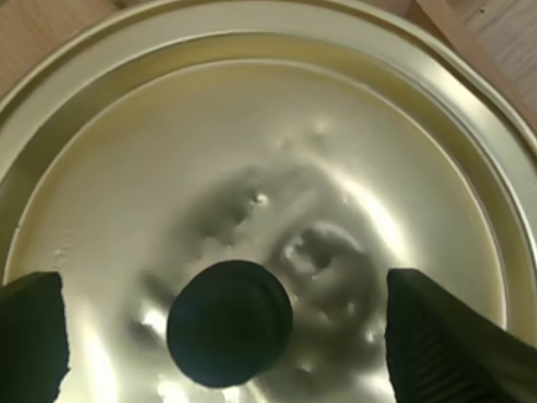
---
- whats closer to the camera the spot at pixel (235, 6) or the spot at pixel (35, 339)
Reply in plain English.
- Comparing how far the spot at pixel (235, 6) and the spot at pixel (35, 339) are from the camera, the nearer is the spot at pixel (35, 339).
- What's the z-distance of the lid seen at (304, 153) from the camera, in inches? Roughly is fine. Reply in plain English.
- The lid seen at (304, 153) lies at roughly 6 inches from the camera.
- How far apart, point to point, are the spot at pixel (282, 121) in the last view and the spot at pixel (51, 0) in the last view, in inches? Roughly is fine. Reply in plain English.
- The spot at pixel (282, 121) in the last view and the spot at pixel (51, 0) in the last view sit about 6 inches from each other.
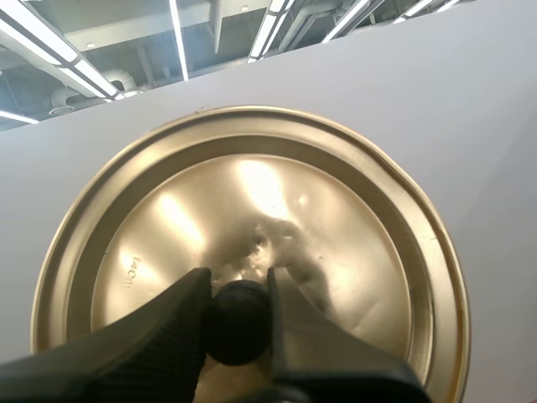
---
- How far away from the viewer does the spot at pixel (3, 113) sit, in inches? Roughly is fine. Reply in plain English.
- In camera coordinates, the spot at pixel (3, 113) has a depth of 89 inches.
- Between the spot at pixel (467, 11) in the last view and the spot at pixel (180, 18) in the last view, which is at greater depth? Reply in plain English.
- Looking at the spot at pixel (467, 11) in the last view and the spot at pixel (180, 18) in the last view, the one further back is the spot at pixel (180, 18) in the last view.
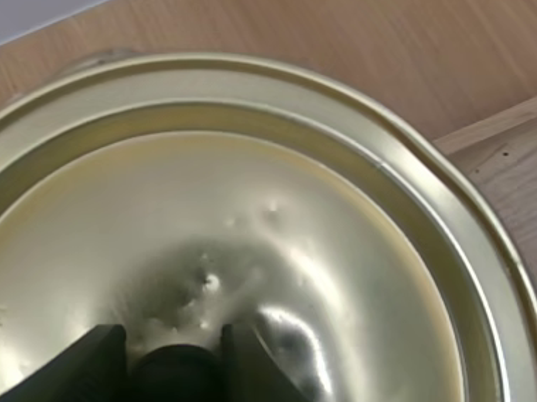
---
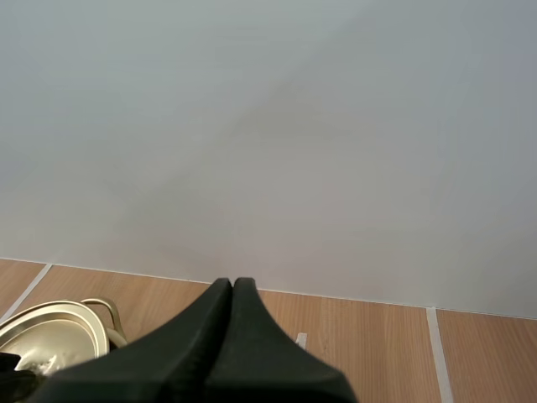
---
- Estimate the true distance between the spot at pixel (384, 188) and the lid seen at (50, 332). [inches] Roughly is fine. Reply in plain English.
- Taking depth into account, the spot at pixel (384, 188) and the lid seen at (50, 332) are 15 inches apart.
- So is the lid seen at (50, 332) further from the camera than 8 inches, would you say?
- yes
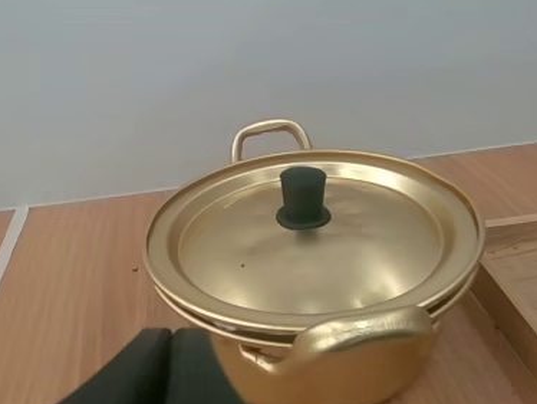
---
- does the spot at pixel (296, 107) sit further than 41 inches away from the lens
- no
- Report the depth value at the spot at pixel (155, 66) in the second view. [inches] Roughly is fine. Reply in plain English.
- The estimated depth of the spot at pixel (155, 66) in the second view from the camera is 106 inches.
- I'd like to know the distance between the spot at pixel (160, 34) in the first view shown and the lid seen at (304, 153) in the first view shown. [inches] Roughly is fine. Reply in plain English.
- The direct distance between the spot at pixel (160, 34) in the first view shown and the lid seen at (304, 153) in the first view shown works out to 2 inches.
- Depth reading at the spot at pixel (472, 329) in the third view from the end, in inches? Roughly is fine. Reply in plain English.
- The spot at pixel (472, 329) in the third view from the end is at a depth of 5 inches.
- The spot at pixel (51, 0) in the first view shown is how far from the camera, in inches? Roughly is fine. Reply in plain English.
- The spot at pixel (51, 0) in the first view shown sits 9 inches from the camera.
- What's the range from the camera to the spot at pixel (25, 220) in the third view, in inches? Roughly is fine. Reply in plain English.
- The distance from the camera to the spot at pixel (25, 220) in the third view is 6 inches.
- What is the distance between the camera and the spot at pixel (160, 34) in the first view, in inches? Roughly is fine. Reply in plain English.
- The spot at pixel (160, 34) in the first view sits 6 inches from the camera.
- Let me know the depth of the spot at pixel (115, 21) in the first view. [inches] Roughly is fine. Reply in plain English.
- The spot at pixel (115, 21) in the first view has a depth from the camera of 6 inches.
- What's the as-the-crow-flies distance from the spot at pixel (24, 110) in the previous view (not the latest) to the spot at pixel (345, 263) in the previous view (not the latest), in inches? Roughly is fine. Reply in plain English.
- The segment joining the spot at pixel (24, 110) in the previous view (not the latest) and the spot at pixel (345, 263) in the previous view (not the latest) has a length of 16 inches.
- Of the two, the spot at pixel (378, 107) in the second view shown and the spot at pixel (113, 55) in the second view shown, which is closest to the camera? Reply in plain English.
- Measured from the camera, the closer of the spot at pixel (378, 107) in the second view shown and the spot at pixel (113, 55) in the second view shown is the spot at pixel (378, 107) in the second view shown.
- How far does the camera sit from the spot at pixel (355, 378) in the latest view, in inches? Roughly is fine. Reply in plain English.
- The camera is separated from the spot at pixel (355, 378) in the latest view by 10 inches.
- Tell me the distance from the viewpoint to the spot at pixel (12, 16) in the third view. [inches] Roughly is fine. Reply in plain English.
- Seen from the camera, the spot at pixel (12, 16) in the third view lies at a depth of 11 inches.
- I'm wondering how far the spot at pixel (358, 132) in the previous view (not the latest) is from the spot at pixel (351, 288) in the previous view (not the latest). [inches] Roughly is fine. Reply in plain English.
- From the spot at pixel (351, 288) in the previous view (not the latest) to the spot at pixel (358, 132) in the previous view (not the latest) it is 9 inches.
